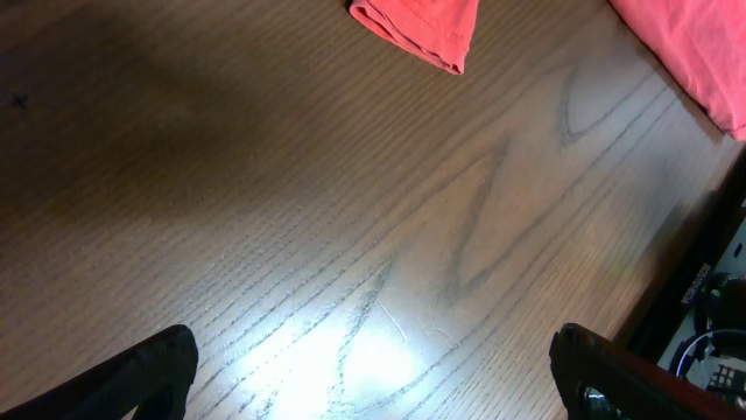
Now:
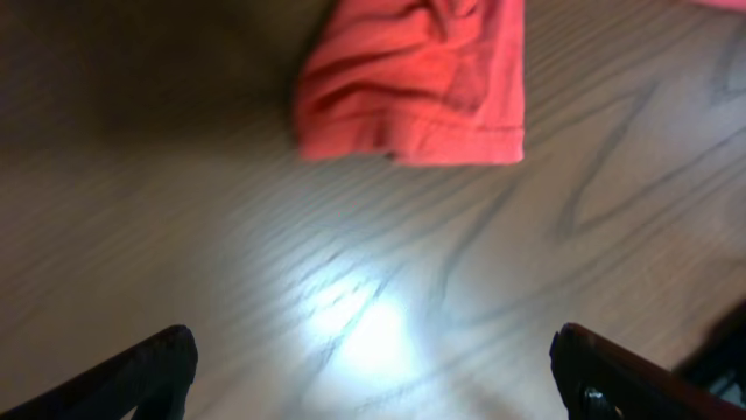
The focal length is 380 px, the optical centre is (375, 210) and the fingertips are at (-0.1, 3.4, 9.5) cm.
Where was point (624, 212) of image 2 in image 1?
[506, 262]
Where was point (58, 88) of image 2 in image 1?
out of view
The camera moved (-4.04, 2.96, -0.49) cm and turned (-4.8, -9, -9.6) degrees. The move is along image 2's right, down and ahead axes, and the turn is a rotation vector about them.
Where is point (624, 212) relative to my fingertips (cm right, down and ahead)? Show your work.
Match in image 1: (506, 262)
Lens distortion: small
With the camera's turn undone = (506, 262) rotated by (4.8, 9, 9.6) degrees = (566, 260)
Parallax in x = 566 - 624 = -58 px
Pixels from centre = 566 - 375 = 191 px
Depth = (focal length · move right - pixels from centre · move ahead) / parallax = (380 · (-4.04) - 191 · (-0.49)) / (-58) = (-1535.2 - (-93.59)) / (-58) = -1441.61 / (-58) = 24.9 cm
Right of the camera ≈ 16.5 cm
Down from the camera ≈ 0.2 cm
From the fingertips = (right, down, depth) - fingertips = (16.5, 0.2, 24.9) - (-0.1, 3.4, 9.5) = (16.6, -3.2, 15.4) cm
Would the fingertips close on that exact spot? no
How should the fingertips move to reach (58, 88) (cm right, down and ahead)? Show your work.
Match in image 1: out of view, so can't triangulate
Depth ≈ 15.4 cm
Right of the camera ≈ -13.0 cm
Down from the camera ≈ -5.0 cm
From the fingertips = (right, down, depth) - fingertips = (-13.0, -5.0, 15.4) - (-0.1, 3.4, 9.5) = (-12.9, -8.4, 5.9) cm
Would the fingertips close on that exact spot? no
